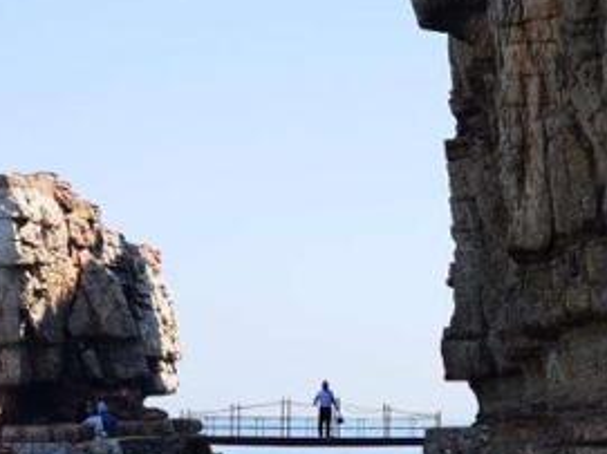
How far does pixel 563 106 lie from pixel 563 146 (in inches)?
24.3

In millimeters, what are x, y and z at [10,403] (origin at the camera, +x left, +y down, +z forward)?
(9028, 5444, 47192)

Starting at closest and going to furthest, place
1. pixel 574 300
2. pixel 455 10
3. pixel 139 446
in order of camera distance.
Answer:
pixel 574 300
pixel 455 10
pixel 139 446

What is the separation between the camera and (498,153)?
991 inches

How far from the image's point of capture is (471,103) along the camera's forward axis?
31.8 metres

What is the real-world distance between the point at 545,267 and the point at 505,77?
9.47 feet

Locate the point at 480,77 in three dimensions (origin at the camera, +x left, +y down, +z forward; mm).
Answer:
(-3261, -2762, 28457)

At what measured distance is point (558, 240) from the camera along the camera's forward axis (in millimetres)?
21924

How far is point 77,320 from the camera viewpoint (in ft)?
161

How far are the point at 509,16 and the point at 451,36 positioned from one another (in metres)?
9.65

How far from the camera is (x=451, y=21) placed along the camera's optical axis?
29429 mm

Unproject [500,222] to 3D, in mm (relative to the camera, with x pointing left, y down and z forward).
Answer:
(-3759, -84, 29331)

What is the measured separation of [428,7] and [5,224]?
69.5ft

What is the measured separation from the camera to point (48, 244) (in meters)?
48.3

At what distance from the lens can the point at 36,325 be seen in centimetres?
4710

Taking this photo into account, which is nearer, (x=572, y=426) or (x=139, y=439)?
(x=572, y=426)

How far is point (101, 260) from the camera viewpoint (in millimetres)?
51635

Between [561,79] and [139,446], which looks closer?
[561,79]

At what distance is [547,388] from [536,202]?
320 cm

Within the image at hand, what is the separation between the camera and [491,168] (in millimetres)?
29765

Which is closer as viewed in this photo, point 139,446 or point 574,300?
point 574,300

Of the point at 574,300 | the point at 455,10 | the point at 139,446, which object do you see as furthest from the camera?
the point at 139,446

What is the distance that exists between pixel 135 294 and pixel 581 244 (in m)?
34.1
